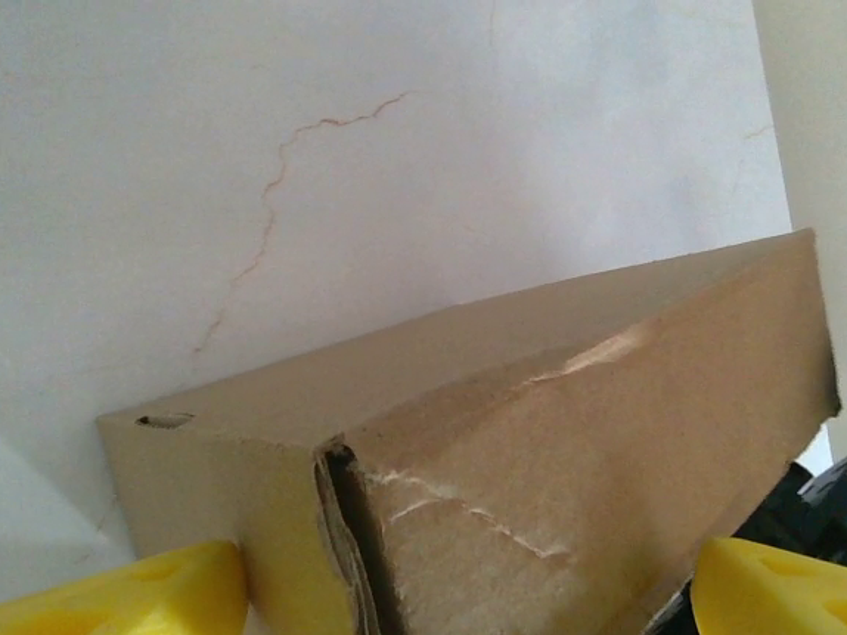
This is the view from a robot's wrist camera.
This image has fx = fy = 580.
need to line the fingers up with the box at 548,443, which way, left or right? right
